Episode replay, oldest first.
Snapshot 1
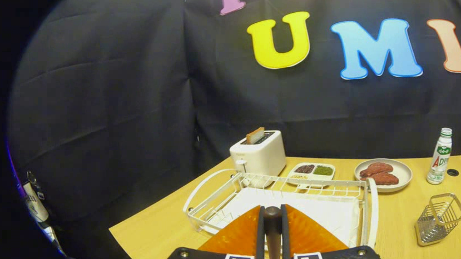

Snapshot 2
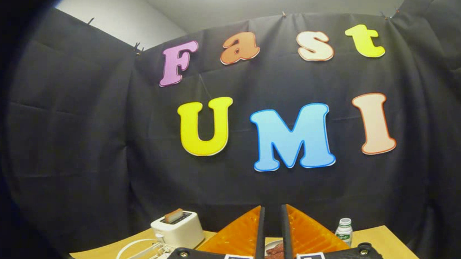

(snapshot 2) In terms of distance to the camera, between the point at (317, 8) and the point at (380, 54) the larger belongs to the point at (317, 8).
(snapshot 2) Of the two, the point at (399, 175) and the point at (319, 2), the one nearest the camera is the point at (399, 175).
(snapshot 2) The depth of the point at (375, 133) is 586 millimetres.
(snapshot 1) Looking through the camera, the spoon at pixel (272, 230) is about 111 millimetres away.
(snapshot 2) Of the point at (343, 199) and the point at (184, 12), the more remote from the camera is the point at (184, 12).
